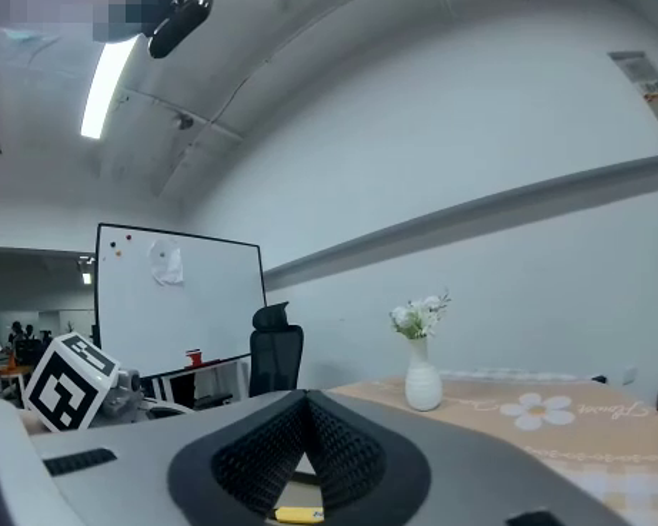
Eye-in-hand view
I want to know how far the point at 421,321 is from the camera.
Around 0.51 m.
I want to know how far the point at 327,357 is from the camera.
Around 1.53 m.
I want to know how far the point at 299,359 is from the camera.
Around 1.05 m.
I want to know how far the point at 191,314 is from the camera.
Around 1.17 m.
